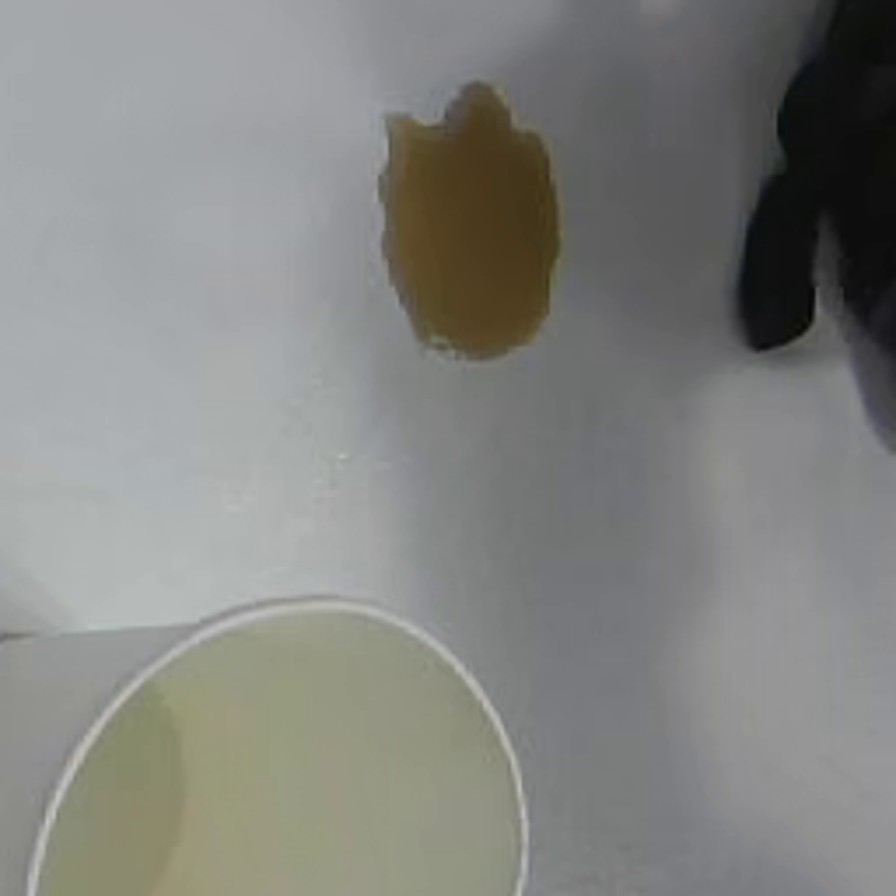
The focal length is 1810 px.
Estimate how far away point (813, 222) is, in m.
0.339
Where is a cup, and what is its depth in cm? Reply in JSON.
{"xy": [225, 838], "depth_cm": 28.9}
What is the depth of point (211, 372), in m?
0.296
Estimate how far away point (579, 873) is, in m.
0.340
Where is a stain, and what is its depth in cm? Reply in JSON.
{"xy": [467, 190], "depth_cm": 31.5}
